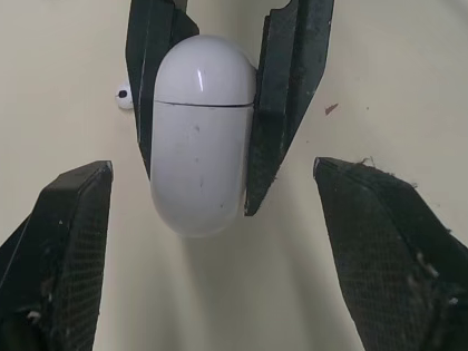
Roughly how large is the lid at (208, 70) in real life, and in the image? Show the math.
Physical span ~ 2.2 cm
Endpoints: (158, 70), (254, 70)
Apparent span = 254 - 158 = 96 px
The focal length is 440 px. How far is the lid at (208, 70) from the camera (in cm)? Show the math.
Distance from the camera = focal length * physical span / apparent span = 440 * 2.2 / 96 = 10.1 cm
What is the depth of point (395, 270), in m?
0.068
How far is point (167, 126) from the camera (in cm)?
9.5
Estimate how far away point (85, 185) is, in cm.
8.4
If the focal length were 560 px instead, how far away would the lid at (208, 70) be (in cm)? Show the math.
Distance from the camera = focal length * physical span / apparent span = 560 * 2.2 / 96 = 12.8 cm
